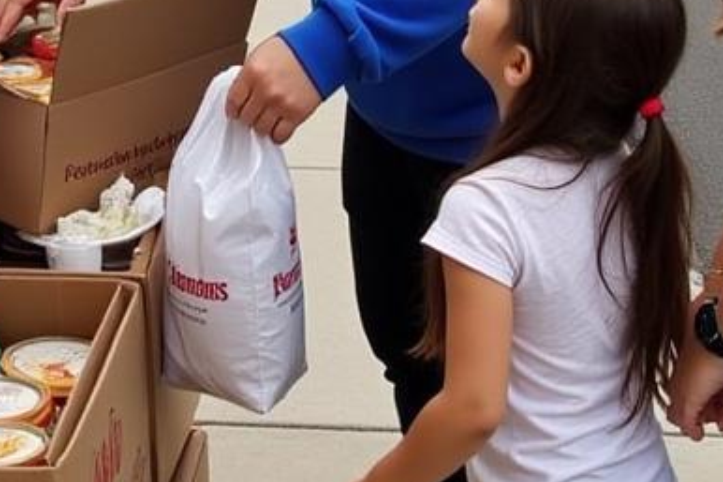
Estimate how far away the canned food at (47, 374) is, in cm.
222.4
